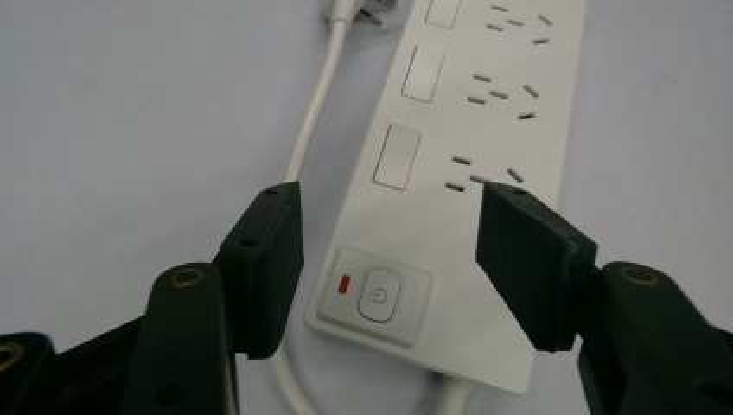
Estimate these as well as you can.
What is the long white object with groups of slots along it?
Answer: It is a power strip.
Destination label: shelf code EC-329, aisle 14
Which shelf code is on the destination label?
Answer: The shelf code is EC-329.
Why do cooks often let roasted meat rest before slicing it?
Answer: Resting helps the meat hold on to its juices when it is cut.
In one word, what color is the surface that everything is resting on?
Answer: Gray
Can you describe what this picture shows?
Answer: A white power strip with its cord lies on a plain pale surface, with two dark gripper fingers reaching in from the sides.
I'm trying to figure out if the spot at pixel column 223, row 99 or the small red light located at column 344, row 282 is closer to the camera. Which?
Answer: The small red light located at column 344, row 282
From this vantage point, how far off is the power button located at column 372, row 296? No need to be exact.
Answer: 14 centimetres
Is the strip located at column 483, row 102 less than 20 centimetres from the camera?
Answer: Yes
